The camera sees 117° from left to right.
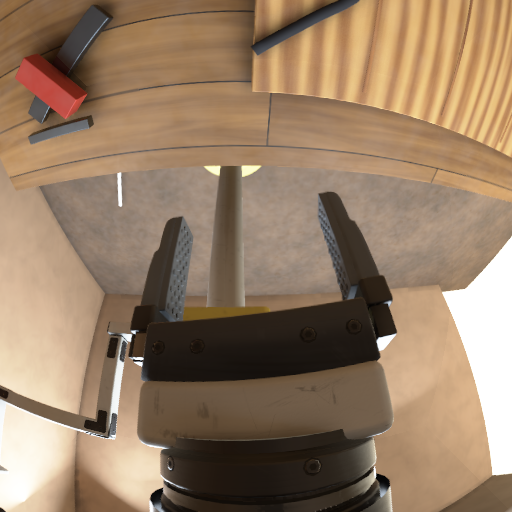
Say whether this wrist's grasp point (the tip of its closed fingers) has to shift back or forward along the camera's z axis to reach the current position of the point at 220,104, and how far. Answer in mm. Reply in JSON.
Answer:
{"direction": "forward", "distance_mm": 200}

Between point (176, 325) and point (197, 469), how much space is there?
0.044m

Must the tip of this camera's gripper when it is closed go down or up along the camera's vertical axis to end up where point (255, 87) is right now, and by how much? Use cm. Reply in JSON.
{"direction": "up", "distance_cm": 20.6}

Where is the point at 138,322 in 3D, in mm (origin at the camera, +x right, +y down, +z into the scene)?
(-44, 25, 84)

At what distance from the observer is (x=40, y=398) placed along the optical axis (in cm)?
100.2

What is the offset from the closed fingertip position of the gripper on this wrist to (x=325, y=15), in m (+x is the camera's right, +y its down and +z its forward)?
(0.086, -0.269, 0.066)

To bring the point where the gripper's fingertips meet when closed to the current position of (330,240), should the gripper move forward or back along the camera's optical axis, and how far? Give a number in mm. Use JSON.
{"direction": "back", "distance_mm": 23}

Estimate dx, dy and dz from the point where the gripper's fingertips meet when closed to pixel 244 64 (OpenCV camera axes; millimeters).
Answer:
(-14, -250, 154)

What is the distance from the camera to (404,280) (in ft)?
7.271

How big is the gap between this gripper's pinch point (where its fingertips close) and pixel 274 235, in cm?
153.9

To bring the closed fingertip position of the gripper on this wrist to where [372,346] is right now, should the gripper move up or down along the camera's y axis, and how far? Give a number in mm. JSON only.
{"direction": "down", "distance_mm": 45}

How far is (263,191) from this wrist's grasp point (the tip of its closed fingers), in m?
1.302

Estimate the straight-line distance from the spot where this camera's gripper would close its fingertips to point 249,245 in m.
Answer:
1.594

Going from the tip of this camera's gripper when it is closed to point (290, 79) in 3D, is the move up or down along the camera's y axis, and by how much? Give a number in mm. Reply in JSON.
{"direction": "up", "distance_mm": 216}

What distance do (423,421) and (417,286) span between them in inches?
56.39

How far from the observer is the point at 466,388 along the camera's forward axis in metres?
1.555

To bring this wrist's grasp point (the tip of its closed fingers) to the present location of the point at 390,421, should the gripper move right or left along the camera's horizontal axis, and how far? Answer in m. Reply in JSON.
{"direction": "right", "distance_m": 0.035}

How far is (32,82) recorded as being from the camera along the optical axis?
19.6 cm

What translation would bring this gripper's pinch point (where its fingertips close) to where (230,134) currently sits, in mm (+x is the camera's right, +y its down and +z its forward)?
(-39, -174, 241)

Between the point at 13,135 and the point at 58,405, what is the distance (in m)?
1.819
